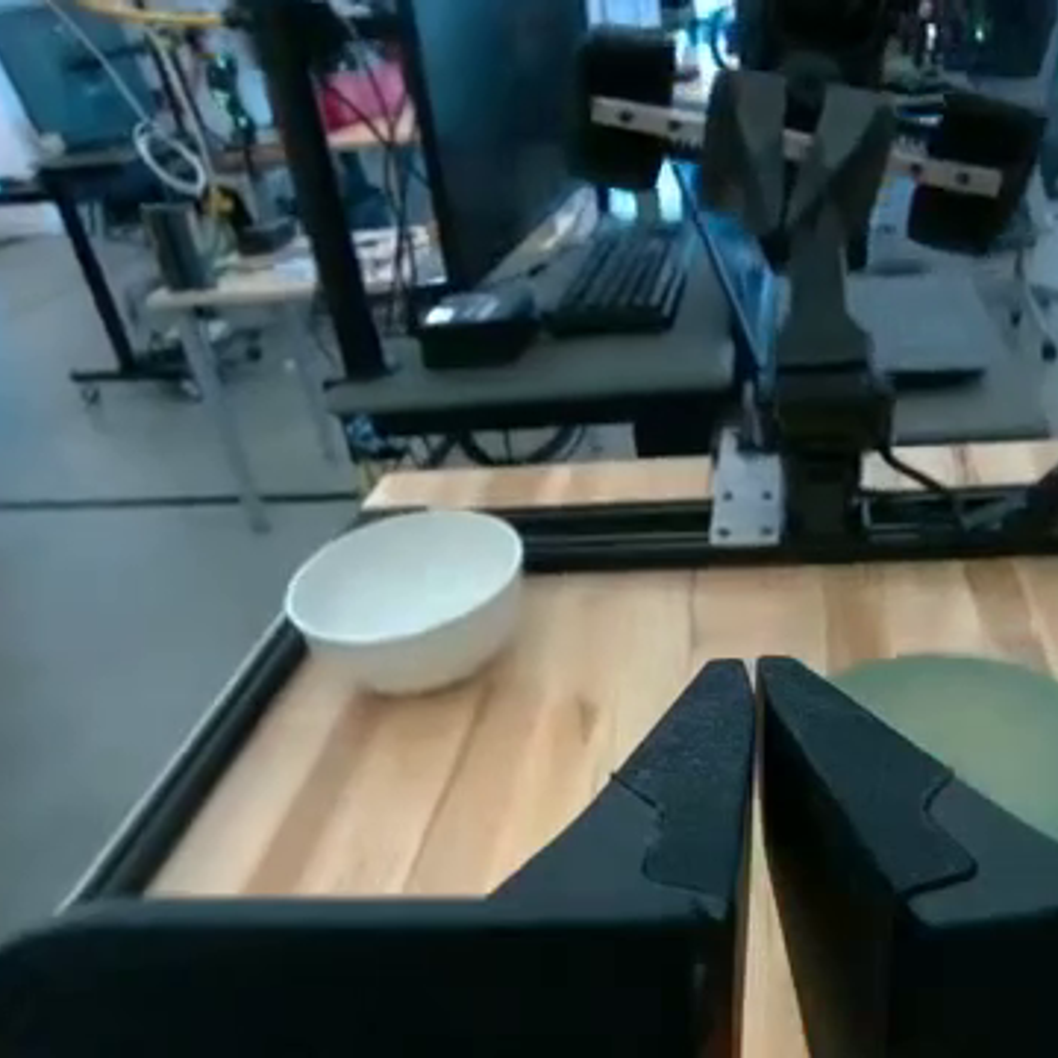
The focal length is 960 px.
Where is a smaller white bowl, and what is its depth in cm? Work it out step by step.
Position in the image: (404, 592)
Edges: (286, 602), (518, 602)
Apparent size = 518 - 286 = 232 px
True size ~ 14.6 cm
Depth = focal length * true size / apparent size = 960 * 14.6 / 232 = 60.4 cm
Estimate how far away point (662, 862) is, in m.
0.061
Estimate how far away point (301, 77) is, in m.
0.954
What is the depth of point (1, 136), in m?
5.243
